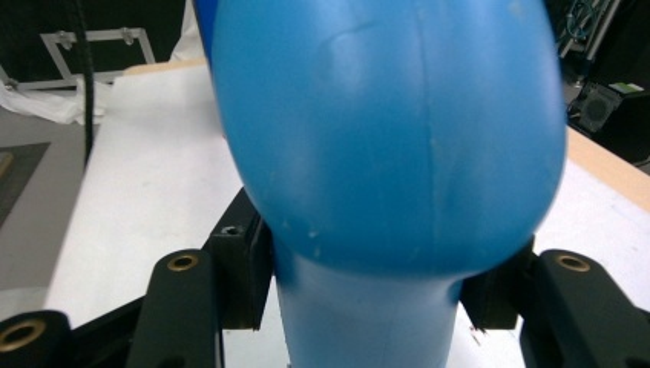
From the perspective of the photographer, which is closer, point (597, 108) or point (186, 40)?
point (597, 108)

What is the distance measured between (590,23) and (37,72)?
118.51 inches

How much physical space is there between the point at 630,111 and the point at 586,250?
1.36 meters

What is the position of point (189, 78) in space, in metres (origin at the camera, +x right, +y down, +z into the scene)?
(-0.205, -0.159, 0.505)

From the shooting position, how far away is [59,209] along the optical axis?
3.861ft

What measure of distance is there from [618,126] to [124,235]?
5.403 feet

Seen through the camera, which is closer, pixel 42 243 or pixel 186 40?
pixel 42 243

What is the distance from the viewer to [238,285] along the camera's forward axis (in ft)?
0.24

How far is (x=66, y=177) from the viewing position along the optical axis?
130.6cm

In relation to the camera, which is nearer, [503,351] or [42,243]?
[503,351]

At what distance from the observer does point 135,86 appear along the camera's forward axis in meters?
0.48

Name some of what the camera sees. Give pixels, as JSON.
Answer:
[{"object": "bottle", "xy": [384, 138]}]

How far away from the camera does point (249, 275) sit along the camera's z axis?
71mm

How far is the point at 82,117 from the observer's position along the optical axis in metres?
1.61

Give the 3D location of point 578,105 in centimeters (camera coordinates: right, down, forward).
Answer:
(105.3, -32.5, 136.9)

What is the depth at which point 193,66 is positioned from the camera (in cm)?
54.2

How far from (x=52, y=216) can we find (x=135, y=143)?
107.2 centimetres

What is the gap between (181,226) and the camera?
0.29 metres
